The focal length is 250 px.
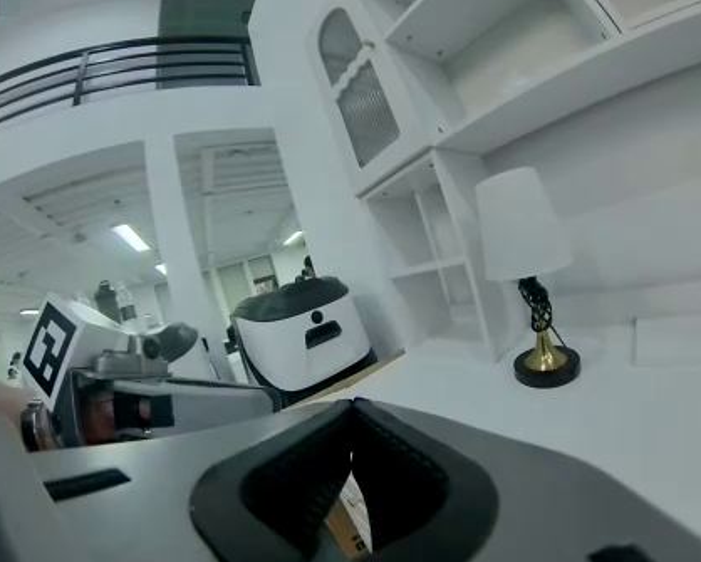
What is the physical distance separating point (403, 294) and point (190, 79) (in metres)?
2.61

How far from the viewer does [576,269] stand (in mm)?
506

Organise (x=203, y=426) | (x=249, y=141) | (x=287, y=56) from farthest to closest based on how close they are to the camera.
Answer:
(x=249, y=141)
(x=287, y=56)
(x=203, y=426)

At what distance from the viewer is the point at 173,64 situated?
1569 mm

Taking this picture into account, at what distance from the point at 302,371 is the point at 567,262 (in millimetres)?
915

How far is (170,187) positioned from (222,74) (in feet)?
4.35

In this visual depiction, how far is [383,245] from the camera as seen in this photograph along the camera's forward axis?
2.401ft

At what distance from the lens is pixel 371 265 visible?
1203 mm

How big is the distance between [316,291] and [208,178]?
220.1 centimetres

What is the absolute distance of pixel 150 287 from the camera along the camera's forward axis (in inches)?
126.48

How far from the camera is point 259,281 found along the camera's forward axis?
3.40 metres

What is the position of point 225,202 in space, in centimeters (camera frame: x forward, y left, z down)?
(304.3, 163.9, -101.6)

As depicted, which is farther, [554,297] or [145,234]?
[145,234]

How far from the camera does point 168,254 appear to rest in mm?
1385

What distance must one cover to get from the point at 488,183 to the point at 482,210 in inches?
1.90

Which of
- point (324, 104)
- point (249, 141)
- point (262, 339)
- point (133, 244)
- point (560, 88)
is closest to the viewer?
point (560, 88)

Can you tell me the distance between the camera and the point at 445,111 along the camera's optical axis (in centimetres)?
54.1

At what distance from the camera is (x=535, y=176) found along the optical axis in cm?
34.0

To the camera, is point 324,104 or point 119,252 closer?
point 324,104

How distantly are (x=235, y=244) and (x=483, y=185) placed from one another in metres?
3.39

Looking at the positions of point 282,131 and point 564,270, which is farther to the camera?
point 282,131

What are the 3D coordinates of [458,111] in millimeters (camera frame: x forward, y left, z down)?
(579, -296, -463)

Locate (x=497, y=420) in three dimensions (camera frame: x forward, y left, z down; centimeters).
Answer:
(35.9, -24.1, 23.4)
